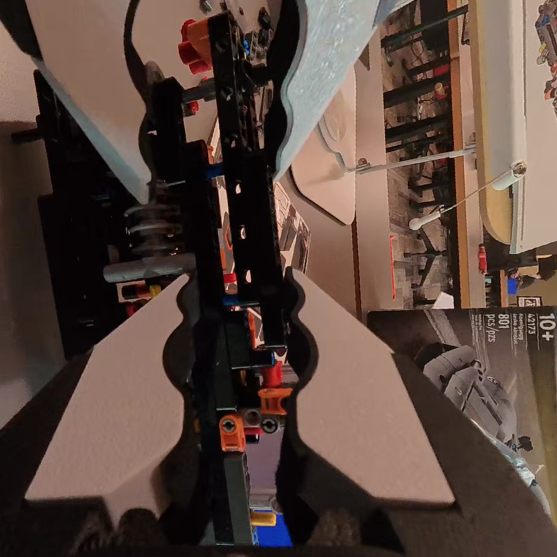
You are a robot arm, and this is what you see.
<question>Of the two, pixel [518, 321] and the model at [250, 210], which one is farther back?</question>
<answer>pixel [518, 321]</answer>
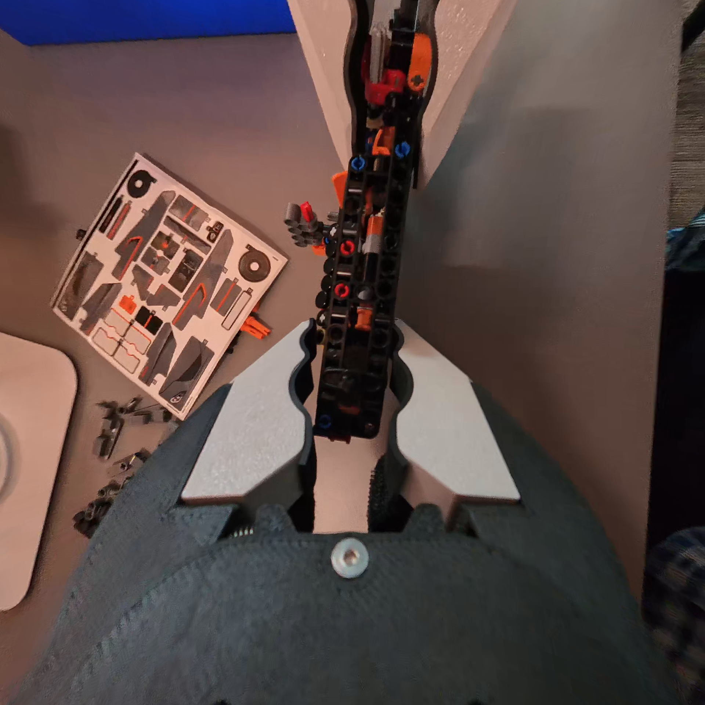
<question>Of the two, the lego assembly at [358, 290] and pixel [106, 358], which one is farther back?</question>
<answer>pixel [106, 358]</answer>
